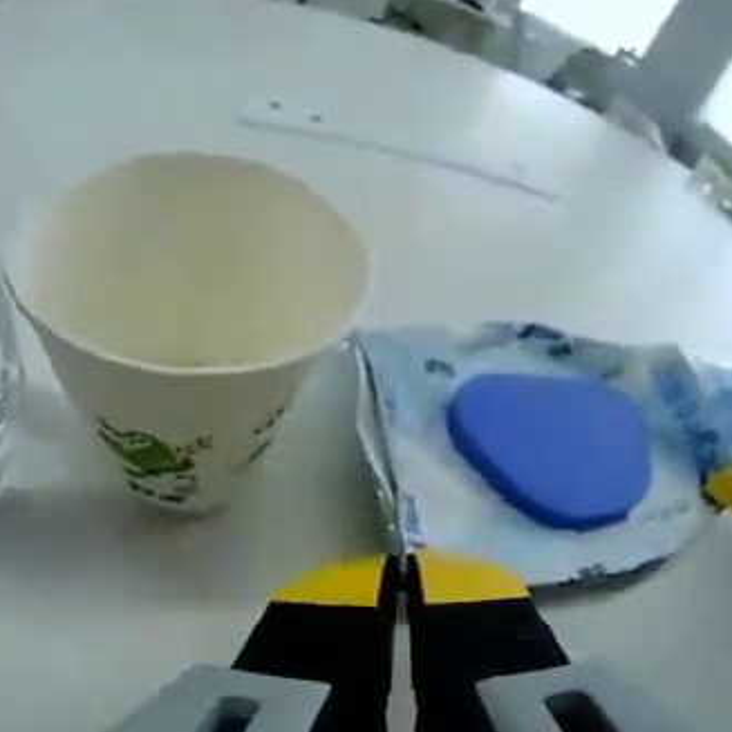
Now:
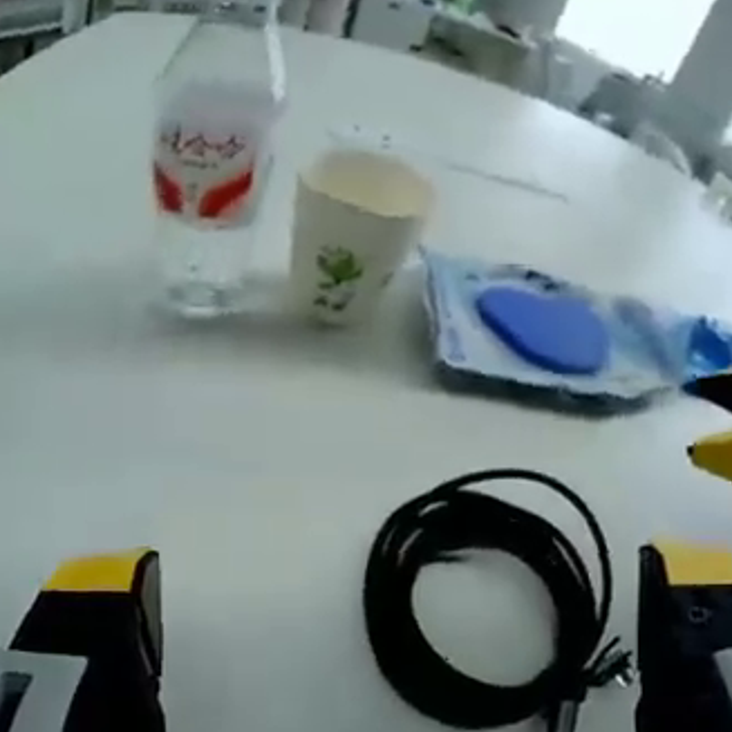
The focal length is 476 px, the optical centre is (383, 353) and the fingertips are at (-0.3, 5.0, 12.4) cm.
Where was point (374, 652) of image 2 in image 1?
out of view
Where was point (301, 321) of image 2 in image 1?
[128, 508]
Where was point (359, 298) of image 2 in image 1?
[210, 483]
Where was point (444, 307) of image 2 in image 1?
[393, 448]
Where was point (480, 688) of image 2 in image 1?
out of view
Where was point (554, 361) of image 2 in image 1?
[574, 513]
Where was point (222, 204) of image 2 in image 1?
out of view
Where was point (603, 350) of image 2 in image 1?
[643, 466]
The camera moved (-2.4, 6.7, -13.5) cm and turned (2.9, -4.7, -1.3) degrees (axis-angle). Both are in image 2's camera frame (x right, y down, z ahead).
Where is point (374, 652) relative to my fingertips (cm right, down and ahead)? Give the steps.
In image 1: out of view, so can't triangulate
Depth by eye ≈ 15.4 cm
Right of the camera ≈ -0.3 cm
Down from the camera ≈ 11.3 cm
From the fingertips = (right, down, depth) − fingertips = (-0.3, 11.3, 15.4) − (-0.3, 5.0, 12.4) = (0.0, 6.3, 3.0) cm
Between the fingers? no
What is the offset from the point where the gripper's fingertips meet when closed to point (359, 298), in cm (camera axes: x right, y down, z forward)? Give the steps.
In image 1: (210, 483)
Lens distortion: large, but it has little effect on this depth
Corrected for the turn = (210, 483) rotated by (-2.9, 4.7, 1.3) degrees = (248, 502)
Shift in y = 502 − 298 = 204 px
Pixels from centre = 502 − 353 = 149 px
Depth = (focal length × move down − pixels from centre × move ahead) ÷ shift = (476 × 6.7 − 149 × (-13.5)) ÷ 204 = (3189.2 − (-2011.5)) ÷ 204 = 5200.7 ÷ 204 = 25.5 cm
Right of the camera = (x − centre x) × depth ÷ focal length = (359 − 383) × 25.5 ÷ 476 = -1.3 cm
Down from the camera = (y − centre y) × depth ÷ focal length = (298 − 353) × 25.5 ÷ 476 = -2.9 cm
From the fingertips = (right, down, depth) − fingertips = (-1.3, -2.9, 25.5) − (-0.3, 5.0, 12.4) = (-1.0, -7.9, 13.1) cm
Between the fingers? no
